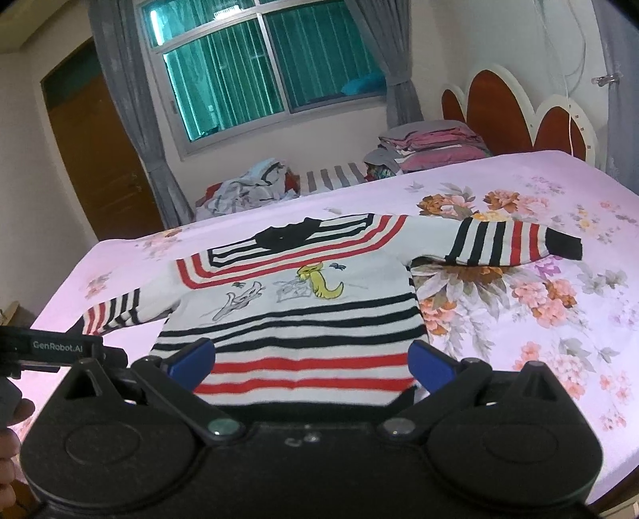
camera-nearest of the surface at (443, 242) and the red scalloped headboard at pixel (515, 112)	The surface at (443, 242)
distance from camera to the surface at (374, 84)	182.9 cm
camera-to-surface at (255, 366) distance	36.7 cm
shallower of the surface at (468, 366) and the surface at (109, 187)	The surface at (468, 366)
